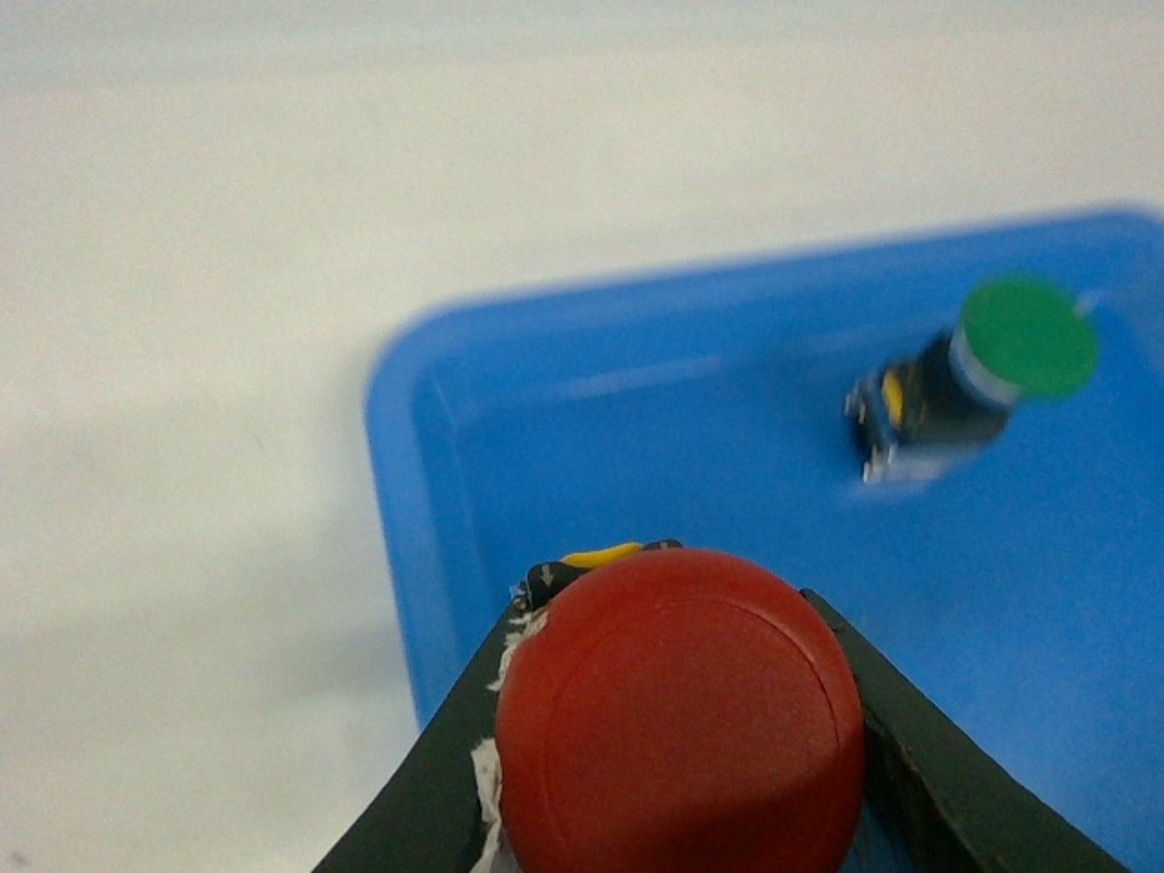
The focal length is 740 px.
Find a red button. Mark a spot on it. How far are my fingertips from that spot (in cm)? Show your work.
Where the fingertips would meet: at (664, 619), depth ≈ 10.0 cm
Red button: at (681, 728), depth ≈ 6.9 cm
Ahead = object depth − fingertip depth = 6.9 − 10.0 = -3.1 cm
Right of the fingertips ≈ -0.1 cm
Down from the fingertips ≈ 0.3 cm
Distance = √(ahead² + right² + down²) = √((-3.1)² + (-0.1)² + 0.3²) = 3.1 cm
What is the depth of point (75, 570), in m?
0.210
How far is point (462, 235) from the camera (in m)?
0.275
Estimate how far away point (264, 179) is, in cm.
27.4
